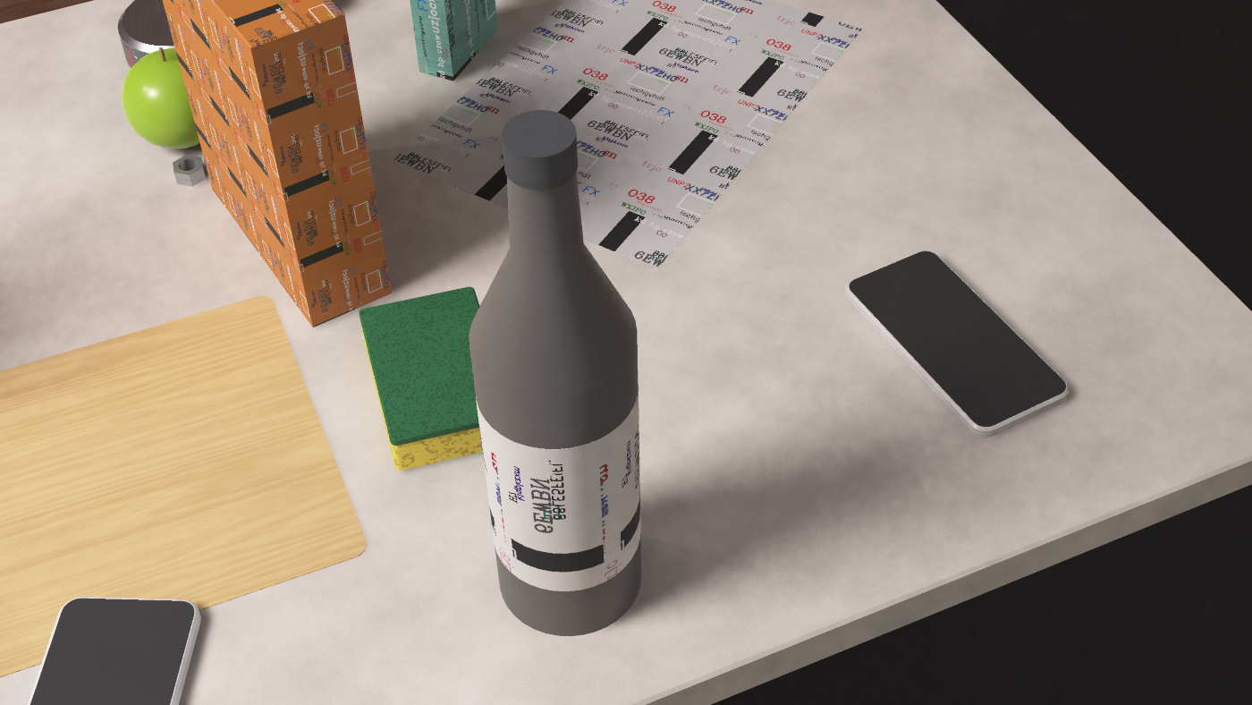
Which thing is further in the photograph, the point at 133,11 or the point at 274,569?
the point at 133,11

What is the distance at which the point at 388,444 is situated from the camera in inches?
37.04

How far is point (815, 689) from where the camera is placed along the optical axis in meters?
1.883

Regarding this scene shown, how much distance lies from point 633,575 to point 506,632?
0.073 metres

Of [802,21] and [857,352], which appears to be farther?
[802,21]

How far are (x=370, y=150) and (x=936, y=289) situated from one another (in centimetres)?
39.6

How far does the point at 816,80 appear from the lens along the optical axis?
45.99 inches

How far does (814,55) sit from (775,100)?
60 mm

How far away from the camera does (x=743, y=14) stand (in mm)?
1225

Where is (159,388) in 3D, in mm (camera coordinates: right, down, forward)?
(-277, 22, 973)

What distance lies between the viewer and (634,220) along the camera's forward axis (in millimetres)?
1069

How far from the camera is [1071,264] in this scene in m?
1.034

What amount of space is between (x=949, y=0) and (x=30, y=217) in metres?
2.044

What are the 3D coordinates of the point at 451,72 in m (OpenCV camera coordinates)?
(-0.125, -0.199, 1.169)

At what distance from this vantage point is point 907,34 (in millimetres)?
1204

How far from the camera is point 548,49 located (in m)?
1.199

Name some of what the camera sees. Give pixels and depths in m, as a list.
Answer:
- nut [189, 170]: 1.096 m
- sponge [425, 376]: 0.938 m

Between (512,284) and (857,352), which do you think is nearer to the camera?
(512,284)
